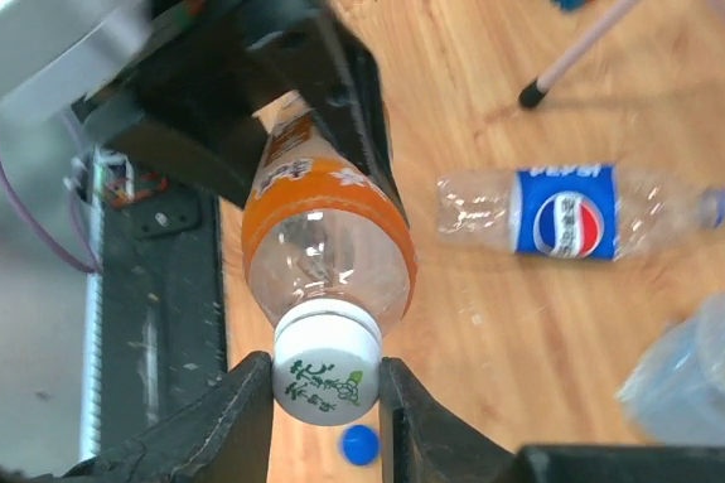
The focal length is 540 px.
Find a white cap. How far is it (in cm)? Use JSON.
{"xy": [328, 337], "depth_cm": 13.4}
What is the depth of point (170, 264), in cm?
51.3
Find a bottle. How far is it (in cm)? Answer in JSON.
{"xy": [599, 211], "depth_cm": 41.7}
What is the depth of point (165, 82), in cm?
16.7
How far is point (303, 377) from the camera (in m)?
0.14
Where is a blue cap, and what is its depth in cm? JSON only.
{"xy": [358, 448], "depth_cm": 41.0}
